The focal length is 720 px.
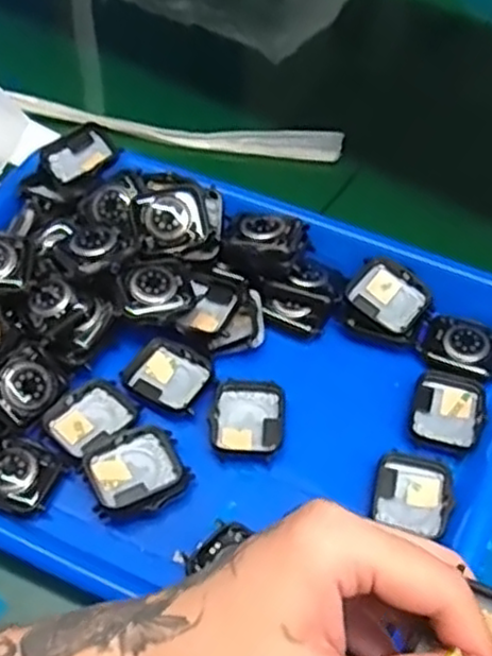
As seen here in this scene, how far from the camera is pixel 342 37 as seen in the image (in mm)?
2341

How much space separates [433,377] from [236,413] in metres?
0.107

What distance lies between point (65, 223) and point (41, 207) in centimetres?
2.3

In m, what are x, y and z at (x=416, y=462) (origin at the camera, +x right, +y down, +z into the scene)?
(0.086, 0.068, 0.357)

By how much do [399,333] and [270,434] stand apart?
93 millimetres

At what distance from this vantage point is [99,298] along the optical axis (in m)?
0.399

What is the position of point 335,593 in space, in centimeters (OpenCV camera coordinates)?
(2.7, 8.2, 21.2)

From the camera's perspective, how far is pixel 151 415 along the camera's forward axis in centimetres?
37.8

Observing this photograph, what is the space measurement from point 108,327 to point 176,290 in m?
0.042

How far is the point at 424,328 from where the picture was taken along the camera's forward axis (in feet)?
1.334

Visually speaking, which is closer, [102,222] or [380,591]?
[380,591]

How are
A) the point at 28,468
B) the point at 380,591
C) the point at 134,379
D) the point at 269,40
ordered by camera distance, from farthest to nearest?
1. the point at 269,40
2. the point at 134,379
3. the point at 28,468
4. the point at 380,591

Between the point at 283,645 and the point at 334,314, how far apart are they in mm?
234

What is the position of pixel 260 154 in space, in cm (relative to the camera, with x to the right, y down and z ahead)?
(1.1, -11.6, 51.9)

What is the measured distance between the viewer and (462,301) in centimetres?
40.7

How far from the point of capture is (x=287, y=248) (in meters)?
0.407

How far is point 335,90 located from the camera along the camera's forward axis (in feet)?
7.768

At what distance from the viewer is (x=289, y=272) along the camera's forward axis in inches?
16.36

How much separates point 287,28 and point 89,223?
57.2cm

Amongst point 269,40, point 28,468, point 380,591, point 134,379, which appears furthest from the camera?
point 269,40

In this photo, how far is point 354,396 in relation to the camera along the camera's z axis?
1.280 feet

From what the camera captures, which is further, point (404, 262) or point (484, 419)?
point (404, 262)
